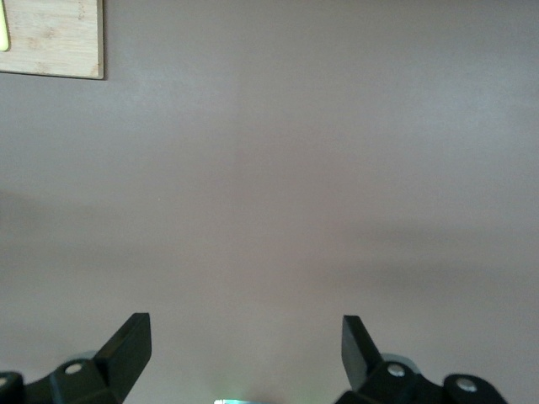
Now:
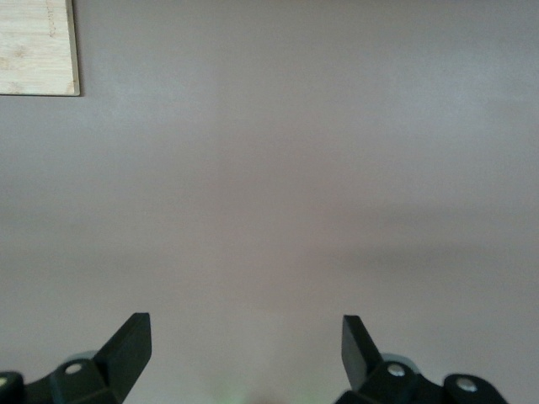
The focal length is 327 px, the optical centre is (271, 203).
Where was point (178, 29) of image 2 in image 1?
[204, 18]
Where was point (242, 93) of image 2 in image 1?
[262, 85]
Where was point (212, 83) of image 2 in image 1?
[234, 74]
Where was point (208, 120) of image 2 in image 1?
[227, 110]
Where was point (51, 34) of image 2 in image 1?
[80, 17]
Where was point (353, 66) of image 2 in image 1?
[375, 65]
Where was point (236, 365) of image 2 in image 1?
[238, 359]
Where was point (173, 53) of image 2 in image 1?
[197, 42]
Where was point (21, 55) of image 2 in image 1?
[49, 37]
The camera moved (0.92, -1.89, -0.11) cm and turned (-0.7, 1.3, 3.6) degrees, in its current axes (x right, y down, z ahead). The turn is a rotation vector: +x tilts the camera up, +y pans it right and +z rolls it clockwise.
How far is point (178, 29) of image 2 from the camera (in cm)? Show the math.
In image 1: (204, 18)
Lens distortion: small
Corrected for the turn = (204, 18) rotated by (0.7, -1.3, -3.6) degrees = (184, 17)
Parallax in y = 17 - 29 = -12 px
Pixels from centre = 17 - 203 = -186 px
Depth = (focal length * move down - pixels from centre * move ahead) / parallax = (327 * (-1.89) - (-186) * (-0.11)) / (-12) = (-618.03 - 20.46) / (-12) = -638.49 / (-12) = 53.2 cm
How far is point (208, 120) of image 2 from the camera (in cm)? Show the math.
In image 1: (227, 110)
Lens distortion: small
Corrected for the turn = (227, 110) rotated by (0.7, -1.3, -3.6) degrees = (213, 109)
Parallax in y = 109 - 120 = -11 px
Pixels from centre = 109 - 203 = -94 px
Depth = (focal length * move down - pixels from centre * move ahead) / parallax = (327 * (-1.89) - (-94) * (-0.11)) / (-11) = (-618.03 - 10.34) / (-11) = -628.37 / (-11) = 57.1 cm
